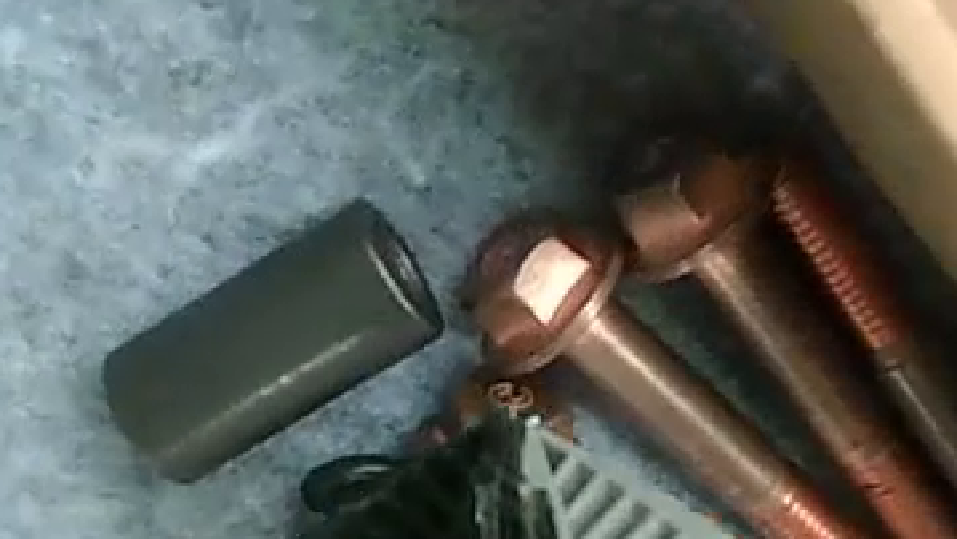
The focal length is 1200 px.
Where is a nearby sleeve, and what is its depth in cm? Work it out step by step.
Location: (273, 337)
Edges: (229, 279), (308, 415)
Size in pixels = √((308 − 229)² + (415 − 279)²) = 157 px
Physical size ≈ 1.7 cm
Depth = focal length × physical size / size in pixels = 1200 × 1.7 / 157 = 13.0 cm
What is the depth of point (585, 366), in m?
0.141
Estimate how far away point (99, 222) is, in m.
0.138
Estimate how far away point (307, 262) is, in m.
0.131
